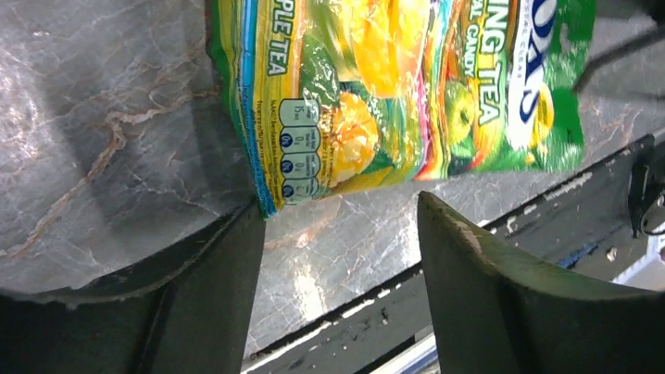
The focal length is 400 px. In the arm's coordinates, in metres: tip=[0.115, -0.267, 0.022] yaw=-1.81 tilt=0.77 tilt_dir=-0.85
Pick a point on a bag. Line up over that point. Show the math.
Bag: at (402, 40)
Spot straight below the gripper: (319, 188)
Gap right in the image ≈ 0.020 m
Gap up in the image ≈ 0.058 m
Image right, in the arm's axes = (cos(yaw), sin(yaw)) = (cos(-1.81), sin(-1.81)) = (-0.237, -0.972)
Image up, in the arm's axes = (-sin(yaw), cos(yaw)) = (0.972, -0.237)
Move = gap right * image right + gap up * image up = 0.020 * (-0.237, -0.972) + 0.058 * (0.972, -0.237) = (0.052, -0.033) m
New position = tip + move = (0.115, -0.267) + (0.052, -0.033) = (0.167, -0.300) m
Distance to move = sqrt(0.052^2 + (-0.033)^2) = 0.062 m
Lined up to begin with (within 0.02 m)? 0.062 >= 0.02, so no
